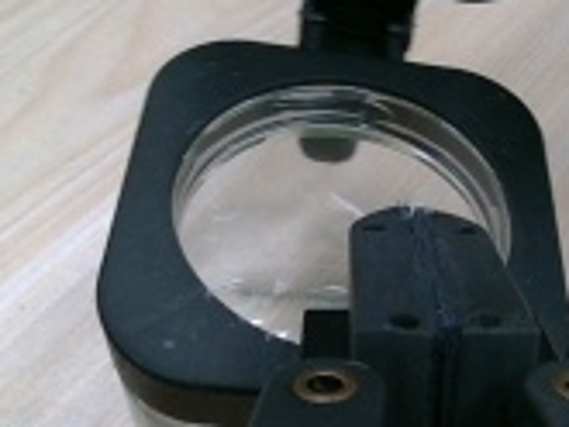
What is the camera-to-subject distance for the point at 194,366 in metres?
0.096

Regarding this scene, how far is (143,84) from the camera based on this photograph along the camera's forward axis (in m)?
0.259

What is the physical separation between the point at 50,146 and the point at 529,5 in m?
0.193

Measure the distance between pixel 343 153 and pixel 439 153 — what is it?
0.061 feet

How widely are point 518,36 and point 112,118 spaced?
156 millimetres

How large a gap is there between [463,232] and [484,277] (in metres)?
0.018

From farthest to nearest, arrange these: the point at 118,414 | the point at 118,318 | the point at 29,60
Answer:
1. the point at 29,60
2. the point at 118,414
3. the point at 118,318

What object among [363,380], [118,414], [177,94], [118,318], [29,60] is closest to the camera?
[363,380]

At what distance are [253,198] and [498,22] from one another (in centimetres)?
19.4

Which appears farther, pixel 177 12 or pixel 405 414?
pixel 177 12

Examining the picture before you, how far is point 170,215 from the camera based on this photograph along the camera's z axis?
0.370 feet

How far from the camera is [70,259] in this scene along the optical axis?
21.4 cm

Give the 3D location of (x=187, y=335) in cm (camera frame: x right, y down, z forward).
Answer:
(-1.2, 1.6, 9.7)

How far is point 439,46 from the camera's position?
0.925 feet

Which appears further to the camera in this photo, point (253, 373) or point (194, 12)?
point (194, 12)

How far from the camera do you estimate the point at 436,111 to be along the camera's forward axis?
0.452 feet

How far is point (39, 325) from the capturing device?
201 millimetres

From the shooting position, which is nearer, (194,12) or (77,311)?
(77,311)

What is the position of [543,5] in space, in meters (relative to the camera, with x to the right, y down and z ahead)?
(0.106, -0.085, 0.303)

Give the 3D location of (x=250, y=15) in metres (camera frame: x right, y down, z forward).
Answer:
(-0.012, -0.072, 0.285)

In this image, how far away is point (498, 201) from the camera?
4.76 inches

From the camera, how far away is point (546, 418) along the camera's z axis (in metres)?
0.067
